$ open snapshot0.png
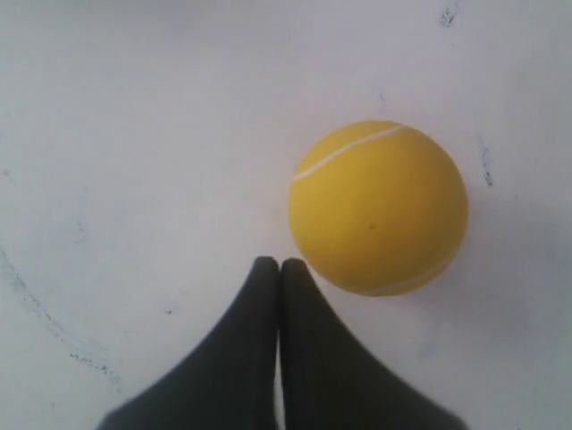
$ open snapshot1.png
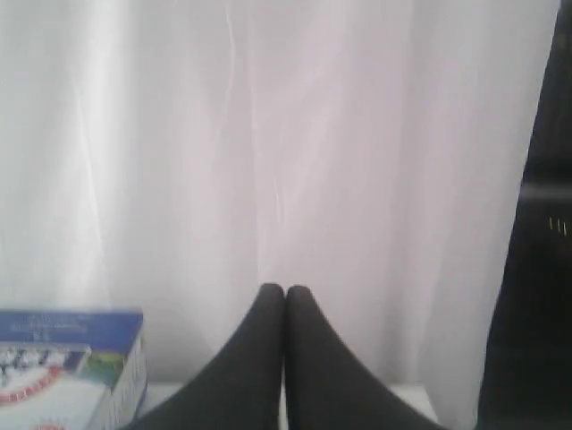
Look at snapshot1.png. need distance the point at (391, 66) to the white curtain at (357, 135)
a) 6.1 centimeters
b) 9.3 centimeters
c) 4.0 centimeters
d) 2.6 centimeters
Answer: b) 9.3 centimeters
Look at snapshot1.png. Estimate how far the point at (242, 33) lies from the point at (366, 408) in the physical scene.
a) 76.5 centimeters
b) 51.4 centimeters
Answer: b) 51.4 centimeters
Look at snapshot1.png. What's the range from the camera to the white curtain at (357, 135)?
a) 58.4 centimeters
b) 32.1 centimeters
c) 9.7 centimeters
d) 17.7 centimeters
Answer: a) 58.4 centimeters
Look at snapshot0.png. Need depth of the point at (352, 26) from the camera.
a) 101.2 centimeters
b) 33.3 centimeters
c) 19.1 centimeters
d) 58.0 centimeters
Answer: c) 19.1 centimeters
